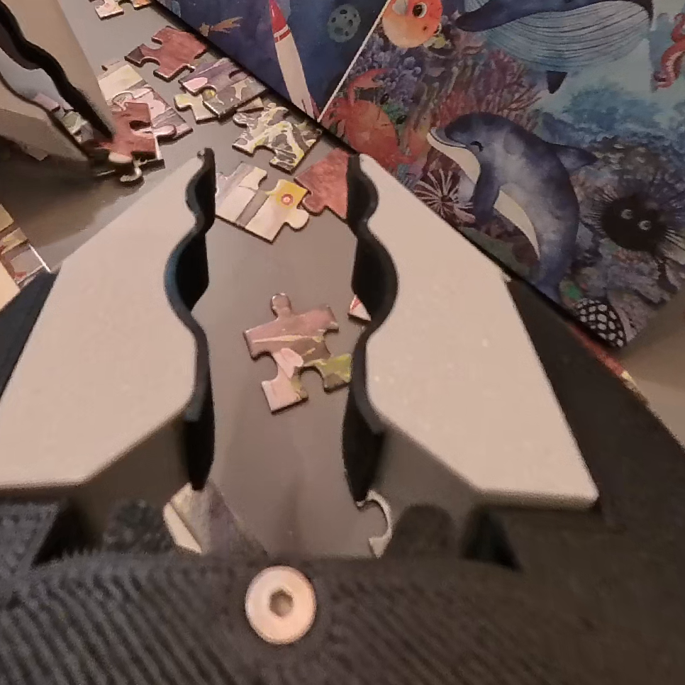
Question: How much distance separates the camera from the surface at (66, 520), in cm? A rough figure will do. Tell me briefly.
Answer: Measured from the camera, the surface at (66, 520) is 6 centimetres away.

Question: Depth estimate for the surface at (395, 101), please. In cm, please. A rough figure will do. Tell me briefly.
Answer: The distance between the lens and the surface at (395, 101) is 23 centimetres.

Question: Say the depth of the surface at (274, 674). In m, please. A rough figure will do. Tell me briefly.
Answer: The estimated depth of the surface at (274, 674) from the camera is 0.05 metres.

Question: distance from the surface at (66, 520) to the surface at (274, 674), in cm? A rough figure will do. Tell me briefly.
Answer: Going straight from the surface at (66, 520) to the surface at (274, 674) covers 3 centimetres.

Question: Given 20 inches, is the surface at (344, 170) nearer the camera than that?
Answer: yep

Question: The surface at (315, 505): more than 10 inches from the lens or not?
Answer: nope

